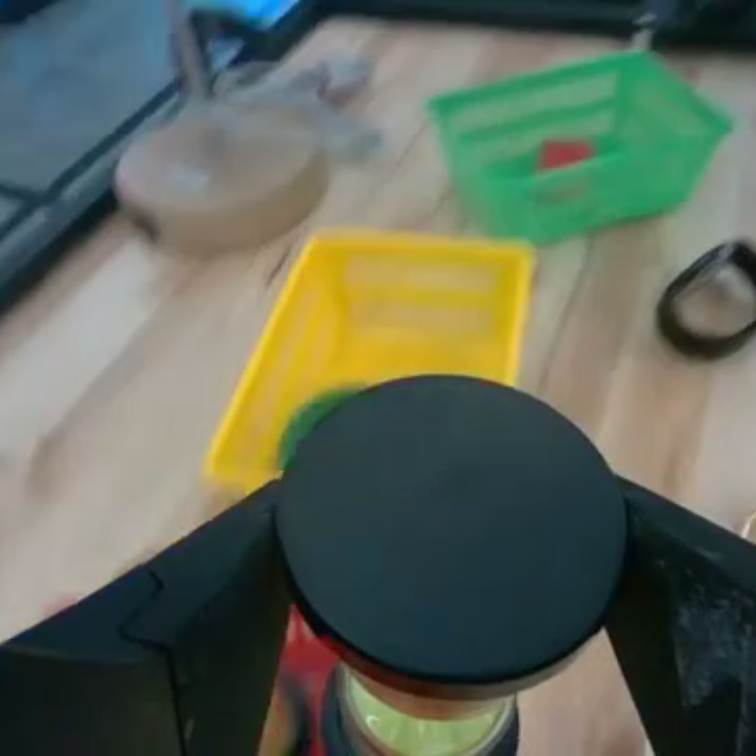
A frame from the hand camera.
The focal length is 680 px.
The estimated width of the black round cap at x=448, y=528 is 4.3 centimetres.
